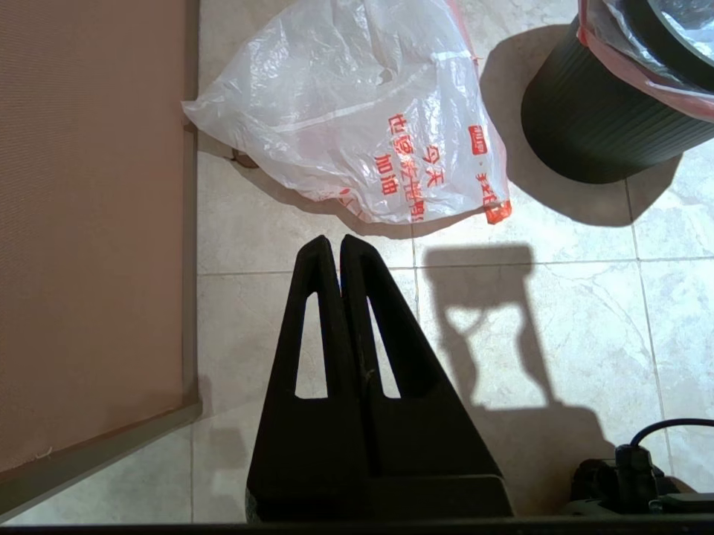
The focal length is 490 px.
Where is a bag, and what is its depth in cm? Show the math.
Location: (343, 95)
Edges: (184, 111), (486, 111)
Apparent size = 486 − 184 = 302 px
Real size ≈ 37.9 cm
Distance from the camera = focal length × real size ÷ apparent size = 490 × 37.9 ÷ 302 = 61.5 cm
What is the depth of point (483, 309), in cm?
65.7
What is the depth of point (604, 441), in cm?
62.1
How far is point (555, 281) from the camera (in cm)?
66.0
